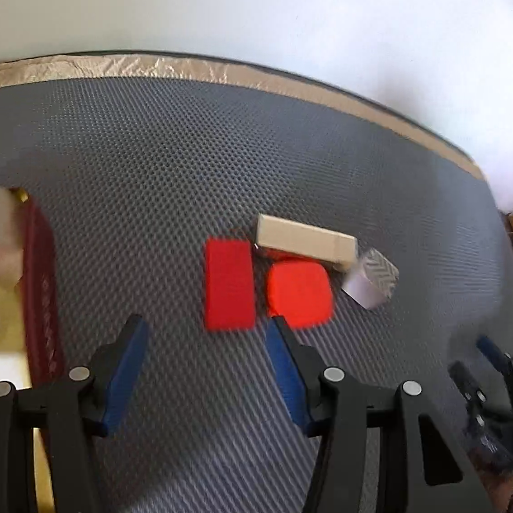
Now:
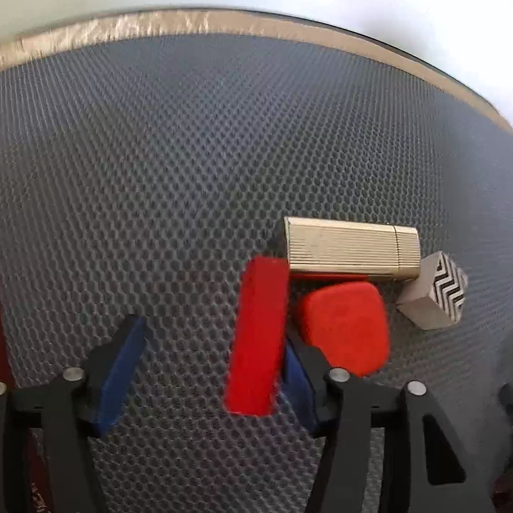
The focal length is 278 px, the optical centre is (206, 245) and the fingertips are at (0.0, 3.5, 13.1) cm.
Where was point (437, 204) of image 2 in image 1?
[391, 222]
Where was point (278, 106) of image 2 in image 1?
[271, 145]
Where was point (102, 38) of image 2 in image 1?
[144, 73]
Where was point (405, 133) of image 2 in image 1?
[374, 171]
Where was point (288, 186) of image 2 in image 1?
[271, 199]
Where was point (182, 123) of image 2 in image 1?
[200, 147]
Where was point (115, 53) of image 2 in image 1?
[152, 87]
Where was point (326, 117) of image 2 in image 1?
[308, 155]
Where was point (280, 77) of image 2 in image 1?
[276, 123]
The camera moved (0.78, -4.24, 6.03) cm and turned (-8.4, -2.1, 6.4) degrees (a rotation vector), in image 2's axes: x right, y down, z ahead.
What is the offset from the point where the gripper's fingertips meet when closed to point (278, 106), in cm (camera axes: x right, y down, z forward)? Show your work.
Same point in image 1: (271, 145)
Lens distortion: too large to triangulate
Estimated depth: about 17.2 cm
Right of the camera: about 5.0 cm
Down from the camera: about -9.7 cm
From the fingertips = (right, down, depth) - fingertips = (5.0, -9.7, 17.2) - (0.0, 3.5, 13.1) = (5.0, -13.2, 4.1) cm
If I closed now, would that point be between the fingertips? no
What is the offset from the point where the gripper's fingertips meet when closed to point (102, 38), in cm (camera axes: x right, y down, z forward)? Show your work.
Same point in image 1: (144, 73)
Lens distortion: too large to triangulate
Estimated depth: about 20.0 cm
Right of the camera: about -10.1 cm
Down from the camera: about -20.2 cm
From the fingertips = (right, down, depth) - fingertips = (-10.1, -20.2, 20.0) - (0.0, 3.5, 13.1) = (-10.1, -23.7, 6.9) cm
If I closed now, would that point be between the fingertips? no
